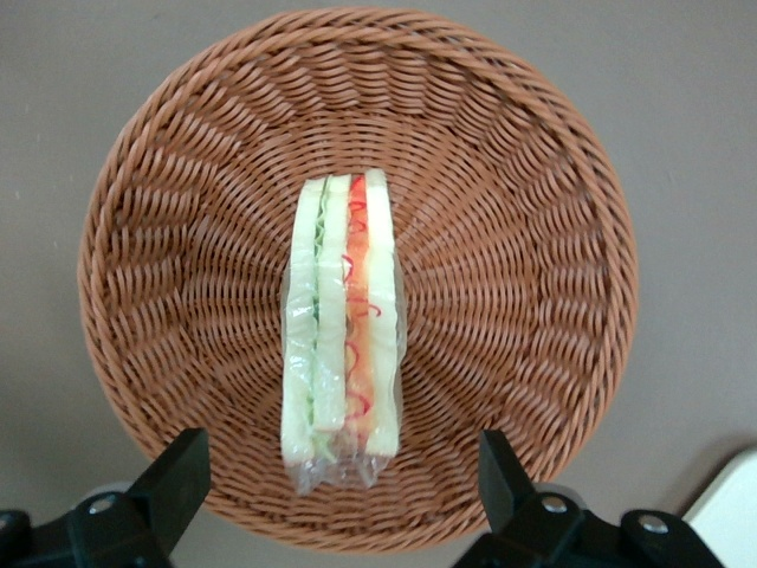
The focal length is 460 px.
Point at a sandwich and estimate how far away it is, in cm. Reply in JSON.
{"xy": [341, 322], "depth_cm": 20.0}
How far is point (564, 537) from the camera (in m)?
0.093
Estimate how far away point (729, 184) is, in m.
0.281
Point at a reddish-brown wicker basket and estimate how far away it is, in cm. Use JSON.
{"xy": [508, 238], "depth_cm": 27.5}
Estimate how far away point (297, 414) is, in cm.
18.0
